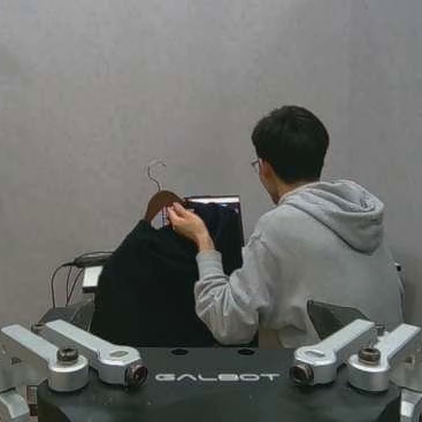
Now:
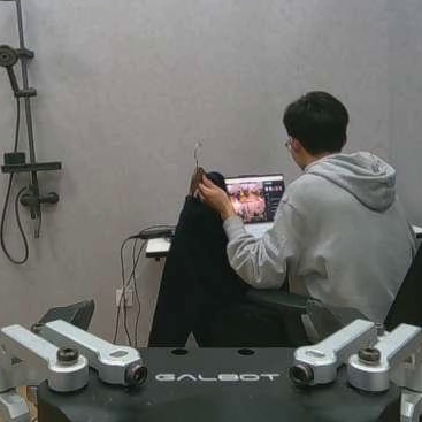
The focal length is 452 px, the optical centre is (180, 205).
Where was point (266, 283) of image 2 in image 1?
[232, 337]
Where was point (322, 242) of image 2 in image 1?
[301, 289]
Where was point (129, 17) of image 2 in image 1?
[70, 8]
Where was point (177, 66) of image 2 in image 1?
[124, 68]
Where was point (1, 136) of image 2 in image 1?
out of view
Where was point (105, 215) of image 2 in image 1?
[33, 236]
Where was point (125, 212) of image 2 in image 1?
[58, 233]
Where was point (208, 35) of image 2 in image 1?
[160, 36]
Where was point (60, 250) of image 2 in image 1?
out of view
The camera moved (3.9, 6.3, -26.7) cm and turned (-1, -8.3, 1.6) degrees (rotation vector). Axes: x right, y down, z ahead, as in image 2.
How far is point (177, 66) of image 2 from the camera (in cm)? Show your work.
Same point in image 1: (124, 68)
Lens distortion: small
With the camera's turn undone = (124, 68) rotated by (1, 8.3, -1.6) degrees = (186, 61)
Disparity in x = 186 - 177 = 9 px, too small to triangulate
Depth by eye ≈ 220.0 cm
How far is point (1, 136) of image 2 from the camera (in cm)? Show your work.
Same point in image 1: out of view, so can't triangulate
Depth by eye ≈ 222.3 cm
